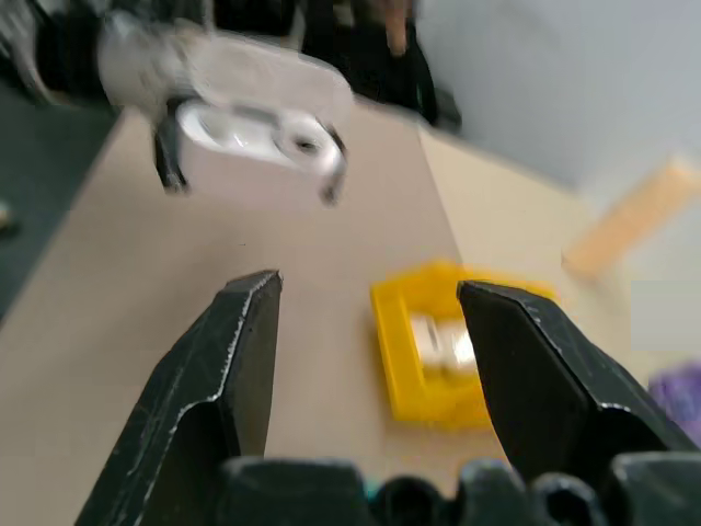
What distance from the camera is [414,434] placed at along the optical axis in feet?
1.062

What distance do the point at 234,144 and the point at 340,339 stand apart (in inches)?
9.35

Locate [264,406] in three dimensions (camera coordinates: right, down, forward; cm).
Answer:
(-1.4, 2.5, 7.5)

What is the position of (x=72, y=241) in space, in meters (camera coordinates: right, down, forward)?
(-0.195, -0.015, 0.308)

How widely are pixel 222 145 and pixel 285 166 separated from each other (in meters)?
0.021

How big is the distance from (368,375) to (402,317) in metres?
0.053

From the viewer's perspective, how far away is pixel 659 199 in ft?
1.784

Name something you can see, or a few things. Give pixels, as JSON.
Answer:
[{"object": "case", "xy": [254, 123]}]

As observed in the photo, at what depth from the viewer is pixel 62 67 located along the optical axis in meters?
0.281

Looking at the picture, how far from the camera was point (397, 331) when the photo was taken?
33.5cm

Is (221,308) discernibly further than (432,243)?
No

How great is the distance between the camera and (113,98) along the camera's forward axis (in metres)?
0.291

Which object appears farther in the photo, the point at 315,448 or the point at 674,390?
the point at 674,390

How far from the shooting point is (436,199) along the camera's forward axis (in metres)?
0.590

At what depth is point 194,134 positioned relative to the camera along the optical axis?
136mm

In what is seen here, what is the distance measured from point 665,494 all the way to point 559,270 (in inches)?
24.58

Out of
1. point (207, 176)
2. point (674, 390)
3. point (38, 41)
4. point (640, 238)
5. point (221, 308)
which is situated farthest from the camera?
point (640, 238)

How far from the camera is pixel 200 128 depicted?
0.139 meters
